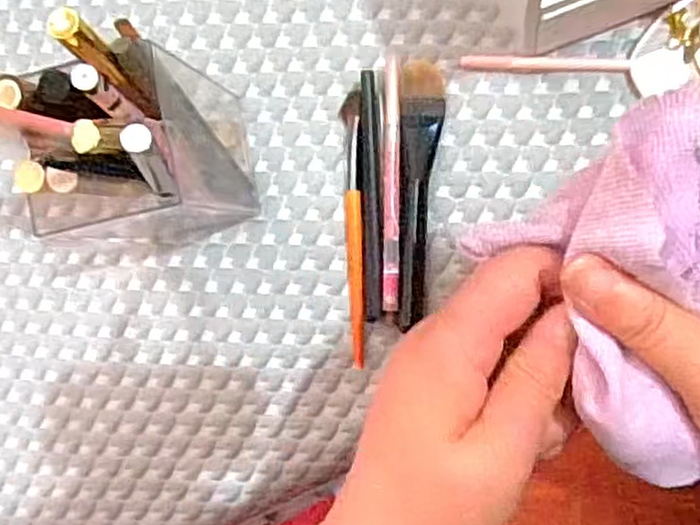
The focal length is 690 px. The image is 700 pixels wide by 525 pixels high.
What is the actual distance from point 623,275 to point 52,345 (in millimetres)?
340

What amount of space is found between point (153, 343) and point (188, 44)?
17.5 centimetres

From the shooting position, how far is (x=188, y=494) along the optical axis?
0.418 m

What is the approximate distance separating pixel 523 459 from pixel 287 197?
217 mm

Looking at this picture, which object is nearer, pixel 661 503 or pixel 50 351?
pixel 661 503

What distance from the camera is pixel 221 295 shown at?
1.314 feet

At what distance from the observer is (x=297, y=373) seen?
0.396m

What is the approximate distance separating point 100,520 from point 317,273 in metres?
0.205

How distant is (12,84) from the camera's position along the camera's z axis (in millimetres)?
296

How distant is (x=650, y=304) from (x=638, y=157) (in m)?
0.046

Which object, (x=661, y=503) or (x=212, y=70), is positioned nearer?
(x=661, y=503)

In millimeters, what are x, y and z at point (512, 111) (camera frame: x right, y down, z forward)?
(89, -82, 373)

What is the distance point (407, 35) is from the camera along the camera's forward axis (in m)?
0.382

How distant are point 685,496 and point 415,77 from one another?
0.835ft

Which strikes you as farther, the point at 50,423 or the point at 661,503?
the point at 50,423

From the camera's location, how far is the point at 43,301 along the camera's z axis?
422 millimetres

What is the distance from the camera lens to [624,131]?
197 millimetres

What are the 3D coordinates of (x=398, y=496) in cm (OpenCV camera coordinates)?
(1.6, 7.7, 22.7)

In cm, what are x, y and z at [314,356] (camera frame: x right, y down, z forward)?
(-2.0, 5.3, 39.4)

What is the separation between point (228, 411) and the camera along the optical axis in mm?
404

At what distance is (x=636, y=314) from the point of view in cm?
21.2
